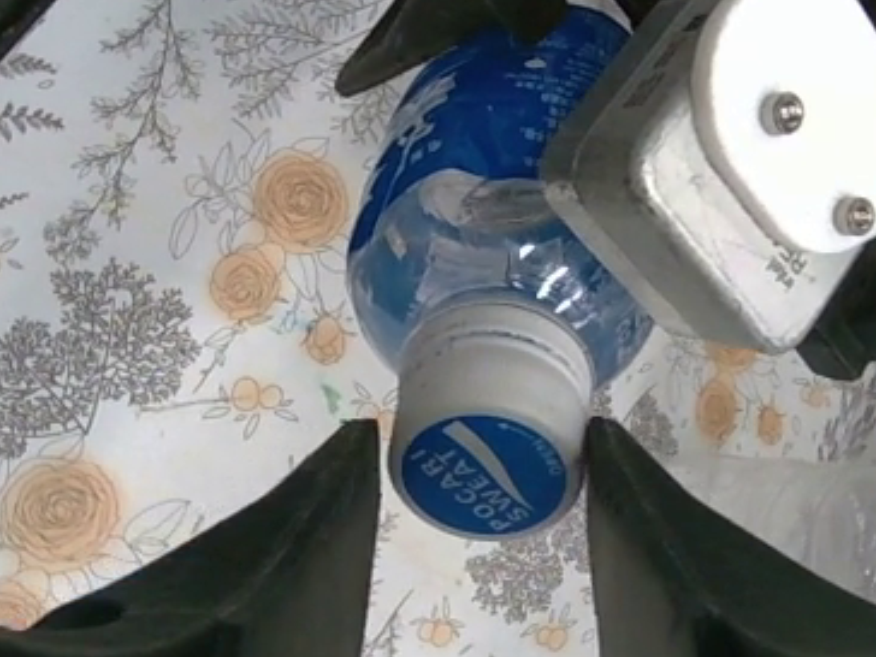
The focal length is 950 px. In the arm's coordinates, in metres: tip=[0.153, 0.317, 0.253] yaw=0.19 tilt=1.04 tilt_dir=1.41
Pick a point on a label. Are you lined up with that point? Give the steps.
Label: pixel (480, 472)
Spot straight below the gripper: (480, 442)
Offset right in the picture ≈ -0.006 m
Offset up in the picture ≈ -0.004 m
Picture right, in the arm's axes = (cos(yaw), sin(yaw)) = (cos(0.19), sin(0.19)) = (0.982, 0.189)
Picture up, in the arm's axes = (-sin(yaw), cos(yaw)) = (-0.189, 0.982)
Move = offset right * picture right + offset up * picture up = -0.006 * (0.982, 0.189) + (-0.004) * (-0.189, 0.982) = (-0.005, -0.005) m
Target = tip + move = (0.153, 0.317) + (-0.005, -0.005) = (0.148, 0.312) m
Length of the move = sqrt((-0.005)^2 + (-0.005)^2) = 0.007 m
Lined up (within 0.02 m)? 0.007 < 0.02, so yes
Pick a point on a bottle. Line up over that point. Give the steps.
Bottle: pixel (501, 323)
Spot straight below the gripper: (480, 442)
Offset right in the picture ≈ -0.001 m
Offset up in the picture ≈ 0.018 m
Picture right, in the arm's axes = (cos(yaw), sin(yaw)) = (cos(0.19), sin(0.19)) = (0.982, 0.189)
Picture up, in the arm's axes = (-sin(yaw), cos(yaw)) = (-0.189, 0.982)
Move = offset right * picture right + offset up * picture up = -0.001 * (0.982, 0.189) + 0.018 * (-0.189, 0.982) = (-0.004, 0.017) m
Target = tip + move = (0.153, 0.317) + (-0.004, 0.017) = (0.149, 0.334) m
Length of the move = sqrt((-0.004)^2 + 0.017^2) = 0.017 m
Lined up before the move (within 0.02 m)? 0.017 < 0.02, so yes
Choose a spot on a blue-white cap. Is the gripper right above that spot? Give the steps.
Blue-white cap: pixel (496, 383)
Spot straight below the gripper: (480, 442)
Offset right in the picture ≈ -0.005 m
Offset up in the picture ≈ 0.009 m
Picture right, in the arm's axes = (cos(yaw), sin(yaw)) = (cos(0.19), sin(0.19)) = (0.982, 0.189)
Picture up, in the arm's axes = (-sin(yaw), cos(yaw)) = (-0.189, 0.982)
Move = offset right * picture right + offset up * picture up = -0.005 * (0.982, 0.189) + 0.009 * (-0.189, 0.982) = (-0.007, 0.008) m
Target = tip + move = (0.153, 0.317) + (-0.007, 0.008) = (0.146, 0.325) m
Length of the move = sqrt((-0.007)^2 + 0.008^2) = 0.011 m
Lined up (within 0.02 m)? 0.011 < 0.02, so yes
